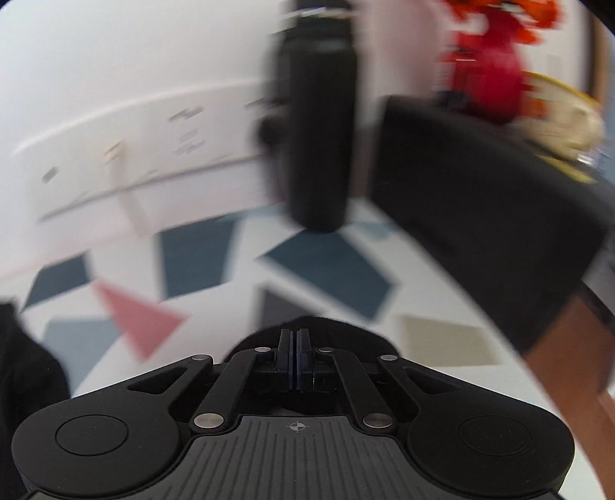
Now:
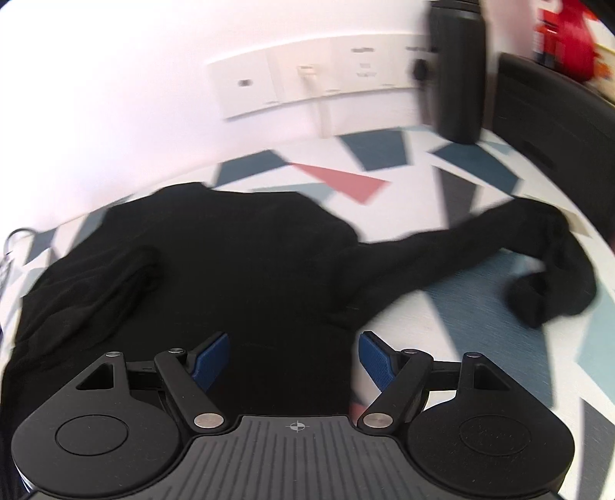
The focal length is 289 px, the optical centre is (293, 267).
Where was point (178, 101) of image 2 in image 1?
out of view
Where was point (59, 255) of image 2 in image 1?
out of view
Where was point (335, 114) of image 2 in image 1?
[153, 204]
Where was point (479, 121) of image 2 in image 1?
[342, 199]
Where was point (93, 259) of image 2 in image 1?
out of view
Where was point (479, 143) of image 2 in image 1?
[343, 229]
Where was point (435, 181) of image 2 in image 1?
[251, 314]
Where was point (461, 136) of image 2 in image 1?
[316, 220]
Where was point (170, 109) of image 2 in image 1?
out of view
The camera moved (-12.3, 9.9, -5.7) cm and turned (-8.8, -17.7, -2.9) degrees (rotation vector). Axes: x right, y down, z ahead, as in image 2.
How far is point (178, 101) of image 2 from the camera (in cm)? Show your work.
Same point in image 1: out of view, so can't triangulate
Estimated depth ≈ 34.2 cm
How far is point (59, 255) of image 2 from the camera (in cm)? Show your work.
Same point in image 1: out of view, so can't triangulate
Estimated depth ≈ 35.9 cm
